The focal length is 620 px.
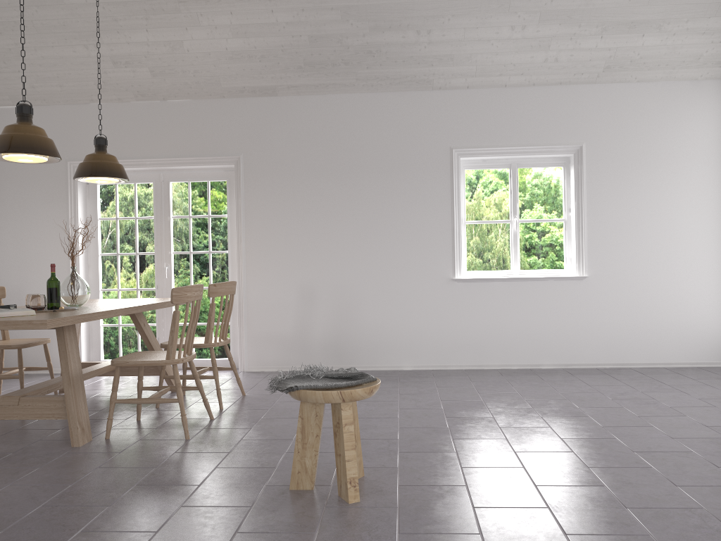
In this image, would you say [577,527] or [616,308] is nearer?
[577,527]

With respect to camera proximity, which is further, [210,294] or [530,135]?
[530,135]

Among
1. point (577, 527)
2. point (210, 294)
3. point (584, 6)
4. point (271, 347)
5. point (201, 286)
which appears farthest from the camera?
point (271, 347)

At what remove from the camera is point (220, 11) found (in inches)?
207

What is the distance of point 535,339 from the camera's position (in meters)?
5.85

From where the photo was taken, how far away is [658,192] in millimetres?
5773

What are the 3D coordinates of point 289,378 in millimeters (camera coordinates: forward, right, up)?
(2801, -321, -485)

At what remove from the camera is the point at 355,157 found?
234 inches

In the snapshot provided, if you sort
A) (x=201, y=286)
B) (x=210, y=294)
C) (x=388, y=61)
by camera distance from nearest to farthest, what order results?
(x=201, y=286), (x=210, y=294), (x=388, y=61)

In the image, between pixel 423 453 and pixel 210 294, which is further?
pixel 210 294

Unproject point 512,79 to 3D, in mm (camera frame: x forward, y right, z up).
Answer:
(5775, 1403, 1762)

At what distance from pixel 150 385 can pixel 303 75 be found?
3.10 meters

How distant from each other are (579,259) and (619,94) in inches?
61.7

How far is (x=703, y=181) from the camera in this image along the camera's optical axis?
5.75 meters

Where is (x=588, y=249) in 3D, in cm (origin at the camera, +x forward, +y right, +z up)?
(582, 213, 20)

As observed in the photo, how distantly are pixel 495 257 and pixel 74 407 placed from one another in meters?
3.96

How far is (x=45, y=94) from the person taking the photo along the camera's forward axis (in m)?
6.02

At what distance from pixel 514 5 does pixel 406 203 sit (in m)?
1.93

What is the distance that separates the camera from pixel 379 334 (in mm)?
5946

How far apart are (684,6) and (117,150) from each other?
5223 mm

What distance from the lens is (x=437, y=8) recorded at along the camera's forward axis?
5.20 meters

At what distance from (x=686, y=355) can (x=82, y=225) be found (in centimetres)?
594

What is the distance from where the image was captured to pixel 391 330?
594 centimetres
